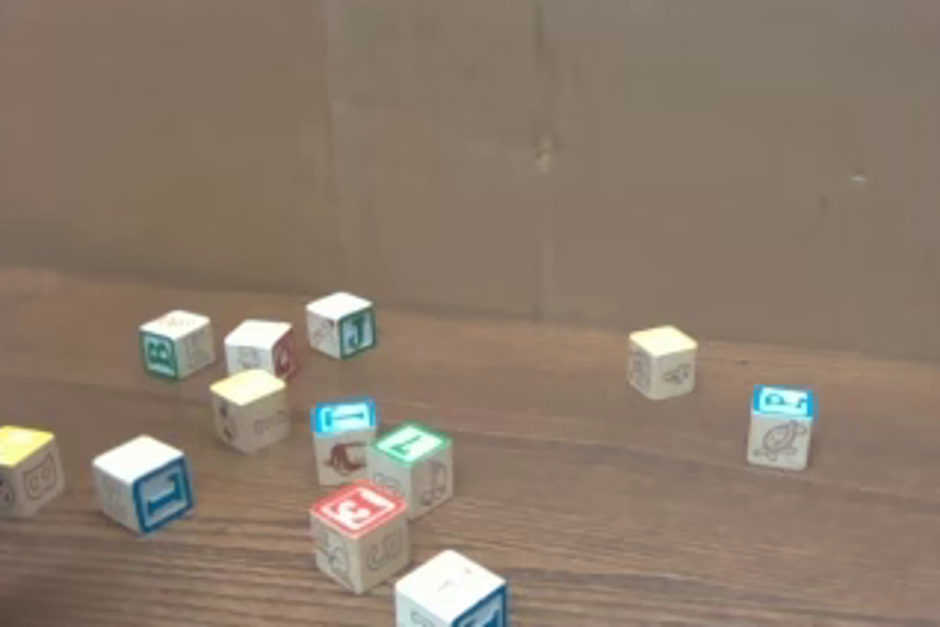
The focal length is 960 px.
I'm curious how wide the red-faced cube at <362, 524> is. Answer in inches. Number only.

1.6

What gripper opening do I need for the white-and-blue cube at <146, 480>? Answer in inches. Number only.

1.7

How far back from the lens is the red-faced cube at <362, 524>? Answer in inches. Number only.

15.5

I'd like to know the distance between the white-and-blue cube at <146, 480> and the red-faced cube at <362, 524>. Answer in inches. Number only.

4.4

